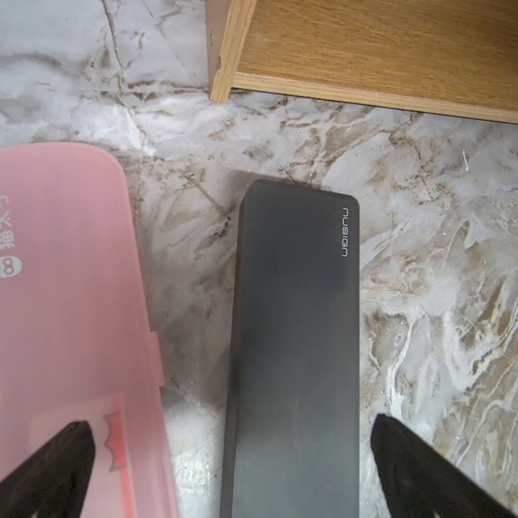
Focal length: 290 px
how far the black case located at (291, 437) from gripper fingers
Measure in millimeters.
63
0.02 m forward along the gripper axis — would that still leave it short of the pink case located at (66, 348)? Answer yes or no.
Yes.
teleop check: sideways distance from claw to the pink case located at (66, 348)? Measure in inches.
3.0 to the left
